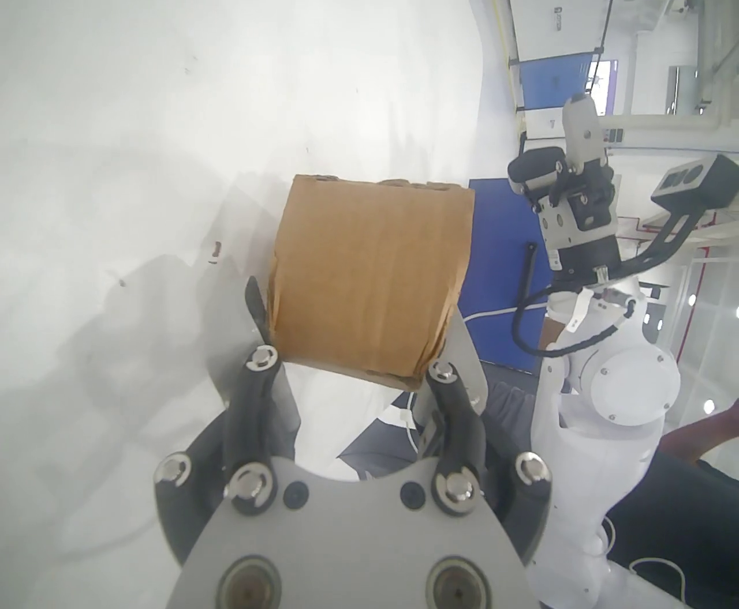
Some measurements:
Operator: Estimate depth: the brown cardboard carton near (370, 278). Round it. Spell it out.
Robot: eleven centimetres
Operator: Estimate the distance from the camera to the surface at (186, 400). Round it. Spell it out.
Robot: fourteen centimetres
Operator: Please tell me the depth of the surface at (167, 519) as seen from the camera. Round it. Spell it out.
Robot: six centimetres
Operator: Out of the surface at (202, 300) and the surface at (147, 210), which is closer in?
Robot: the surface at (147, 210)
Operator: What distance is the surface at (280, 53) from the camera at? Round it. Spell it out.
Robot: fifteen centimetres
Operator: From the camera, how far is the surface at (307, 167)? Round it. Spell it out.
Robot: eighteen centimetres
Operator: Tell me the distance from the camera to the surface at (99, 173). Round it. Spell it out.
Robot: nine centimetres
